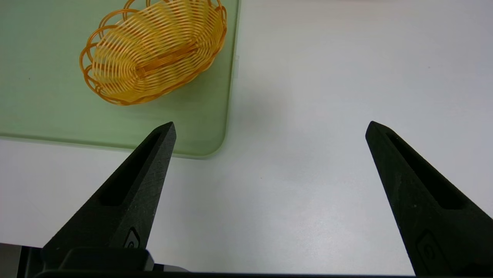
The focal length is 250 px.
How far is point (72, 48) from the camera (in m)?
0.348
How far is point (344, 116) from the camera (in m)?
0.321
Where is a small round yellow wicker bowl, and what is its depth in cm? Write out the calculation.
Pixel: (158, 47)
Endpoints: (81, 52), (217, 52)
Apparent span = 217 - 81 = 136 px
Real span ≈ 16.3 cm
Distance from the camera = focal length · real span / apparent span = 250 · 16.3 / 136 = 30.0 cm
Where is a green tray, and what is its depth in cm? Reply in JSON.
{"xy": [54, 110], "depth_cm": 34.4}
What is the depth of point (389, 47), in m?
0.324
